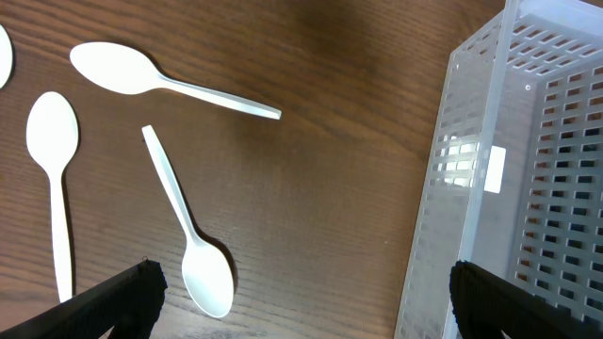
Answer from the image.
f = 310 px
Input: In this image, how far are the gripper's fingertips from the white spoon @ (51,121) in m?
Output: Roughly 0.265m.
Input: How far does the arm still need to advance before the fingertips are even with the white basket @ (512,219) in m?
Output: Still 0.180m.
Input: Whether the white basket is to the gripper's right. Answer yes or no.
Output: yes
